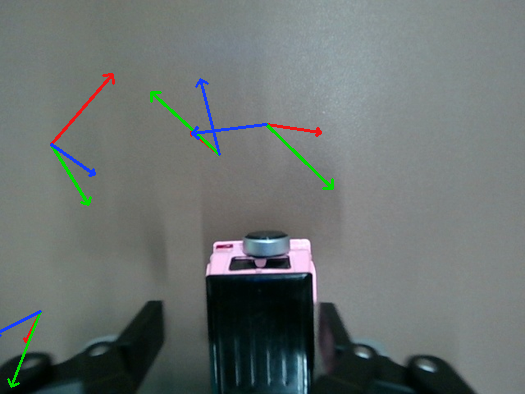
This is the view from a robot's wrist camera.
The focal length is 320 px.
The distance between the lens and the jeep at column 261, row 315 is 12 cm.
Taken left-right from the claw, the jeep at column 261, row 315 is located 1 cm right.
